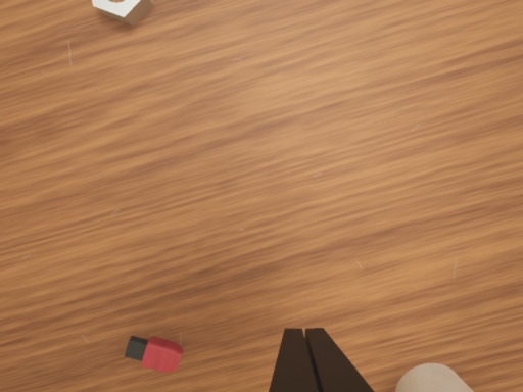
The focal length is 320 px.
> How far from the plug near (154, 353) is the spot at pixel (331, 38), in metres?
0.212
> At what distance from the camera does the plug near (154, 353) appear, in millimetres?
200
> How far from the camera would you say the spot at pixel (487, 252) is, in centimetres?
20.1
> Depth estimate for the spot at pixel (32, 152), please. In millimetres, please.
181
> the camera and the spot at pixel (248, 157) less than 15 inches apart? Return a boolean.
True
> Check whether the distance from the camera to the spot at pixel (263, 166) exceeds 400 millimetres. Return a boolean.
False
